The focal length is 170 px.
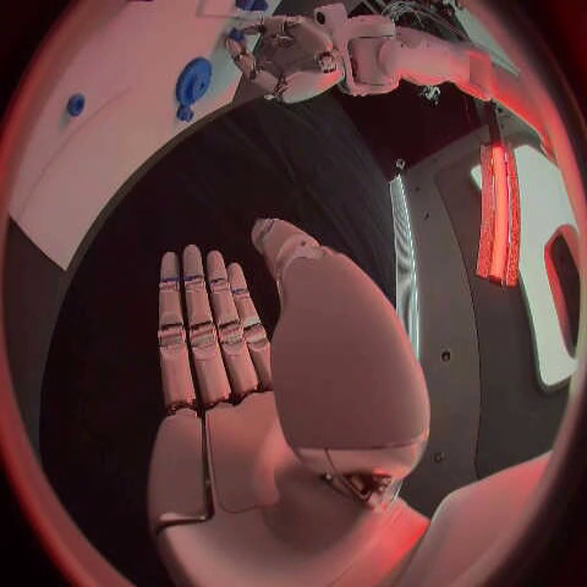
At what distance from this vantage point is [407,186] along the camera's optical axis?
1920 mm

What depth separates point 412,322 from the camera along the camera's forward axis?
147.1cm

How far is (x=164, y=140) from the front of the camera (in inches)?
6.28

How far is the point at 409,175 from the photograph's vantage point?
6.295ft

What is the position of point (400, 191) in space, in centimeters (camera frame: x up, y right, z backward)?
(125.6, 171.4, -201.3)

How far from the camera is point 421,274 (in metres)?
1.53

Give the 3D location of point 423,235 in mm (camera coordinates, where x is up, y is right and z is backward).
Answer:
(570, 1665, -1588)

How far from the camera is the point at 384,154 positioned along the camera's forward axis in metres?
1.94

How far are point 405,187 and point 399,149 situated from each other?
0.49 meters

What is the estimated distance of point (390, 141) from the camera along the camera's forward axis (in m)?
1.76

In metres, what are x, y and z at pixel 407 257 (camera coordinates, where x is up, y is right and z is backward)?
(0.351, 1.467, -1.709)

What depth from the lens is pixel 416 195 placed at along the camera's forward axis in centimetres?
176.3

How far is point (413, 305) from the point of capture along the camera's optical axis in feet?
4.97
